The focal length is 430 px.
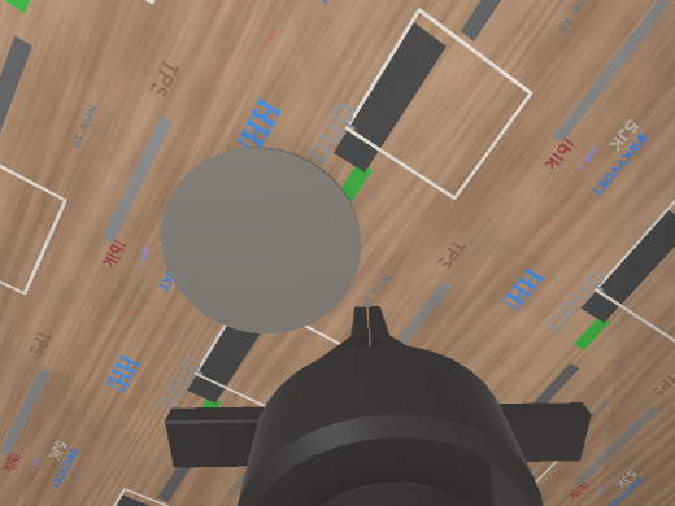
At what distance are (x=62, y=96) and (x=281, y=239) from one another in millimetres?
120

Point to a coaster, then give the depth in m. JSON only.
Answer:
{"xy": [261, 240], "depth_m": 0.223}

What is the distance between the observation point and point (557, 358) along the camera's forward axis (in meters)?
0.255

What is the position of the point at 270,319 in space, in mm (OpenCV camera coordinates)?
(-37, 37, 240)

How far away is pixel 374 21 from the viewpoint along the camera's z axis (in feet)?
0.617

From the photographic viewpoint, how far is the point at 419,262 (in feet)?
0.761

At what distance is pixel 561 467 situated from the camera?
28.7 centimetres

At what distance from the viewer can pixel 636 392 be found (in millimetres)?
264

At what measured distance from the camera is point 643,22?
0.187 metres

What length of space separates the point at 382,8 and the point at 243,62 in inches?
2.65

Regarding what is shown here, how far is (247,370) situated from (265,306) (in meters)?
0.047

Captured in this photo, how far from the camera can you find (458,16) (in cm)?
18.7

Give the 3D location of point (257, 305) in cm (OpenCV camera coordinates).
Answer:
(-4.3, 2.8, 23.7)

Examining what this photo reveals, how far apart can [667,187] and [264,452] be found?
0.774 feet

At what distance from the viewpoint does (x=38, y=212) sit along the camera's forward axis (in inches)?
8.74
